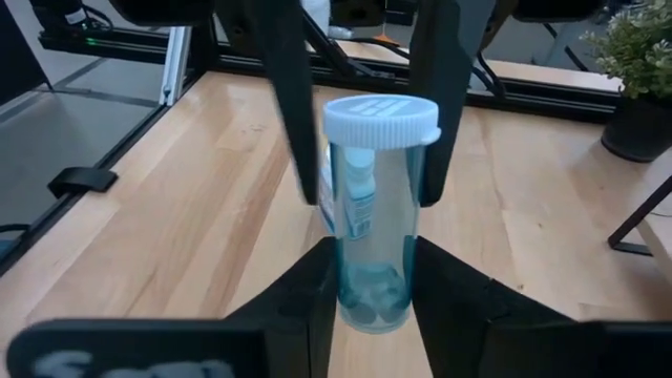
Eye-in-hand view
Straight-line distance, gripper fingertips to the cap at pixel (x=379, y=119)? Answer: About 2.1 in from the cap at pixel (x=379, y=119).
